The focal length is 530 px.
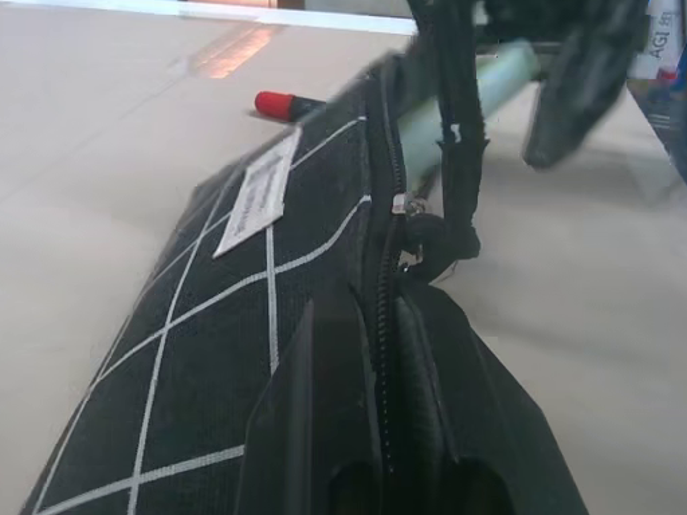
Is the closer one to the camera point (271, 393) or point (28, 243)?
point (271, 393)

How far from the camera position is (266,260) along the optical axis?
0.149m

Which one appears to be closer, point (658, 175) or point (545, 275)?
point (545, 275)

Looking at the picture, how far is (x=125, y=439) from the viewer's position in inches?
5.59

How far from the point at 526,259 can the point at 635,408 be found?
92 mm

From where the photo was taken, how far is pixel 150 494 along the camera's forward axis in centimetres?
12.1

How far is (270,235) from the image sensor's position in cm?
15.4

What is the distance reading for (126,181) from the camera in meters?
0.323

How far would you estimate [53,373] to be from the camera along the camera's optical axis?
0.198 metres

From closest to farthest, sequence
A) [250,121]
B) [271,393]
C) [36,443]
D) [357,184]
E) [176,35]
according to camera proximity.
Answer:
[271,393] → [357,184] → [36,443] → [250,121] → [176,35]

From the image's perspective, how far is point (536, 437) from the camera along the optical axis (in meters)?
0.062

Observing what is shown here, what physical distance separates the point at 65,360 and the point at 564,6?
0.797ft

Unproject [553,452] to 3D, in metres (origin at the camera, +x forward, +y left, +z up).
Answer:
(0.062, -0.025, -0.023)

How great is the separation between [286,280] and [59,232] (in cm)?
19.5

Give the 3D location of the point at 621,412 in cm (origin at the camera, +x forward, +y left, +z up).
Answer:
(19.3, -10.1, -5.6)

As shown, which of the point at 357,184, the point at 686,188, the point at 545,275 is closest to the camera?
the point at 357,184

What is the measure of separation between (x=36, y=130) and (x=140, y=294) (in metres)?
0.236

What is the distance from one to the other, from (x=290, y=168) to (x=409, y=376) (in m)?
0.123

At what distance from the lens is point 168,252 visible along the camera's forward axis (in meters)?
0.239

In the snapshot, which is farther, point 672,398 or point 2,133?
point 2,133

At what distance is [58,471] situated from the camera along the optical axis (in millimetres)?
154

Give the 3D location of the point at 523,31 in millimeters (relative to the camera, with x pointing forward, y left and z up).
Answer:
(229, -76, 96)
